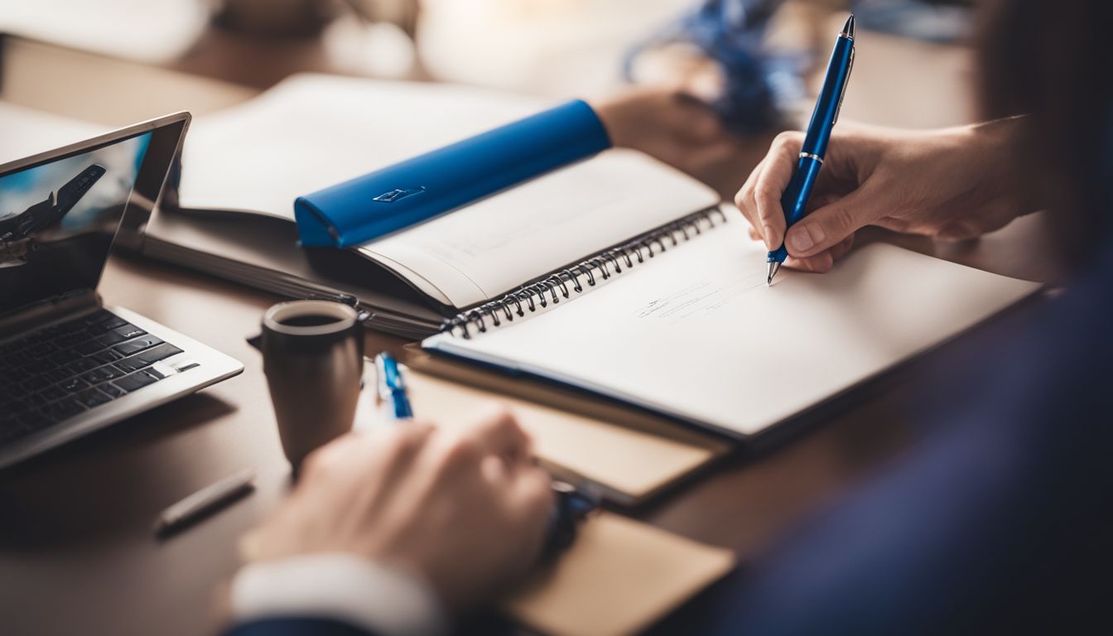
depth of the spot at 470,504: 568 millimeters.
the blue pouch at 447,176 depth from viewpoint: 813 millimeters.
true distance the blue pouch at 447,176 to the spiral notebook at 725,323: 188 millimeters.
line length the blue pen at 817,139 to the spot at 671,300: 112 millimeters.
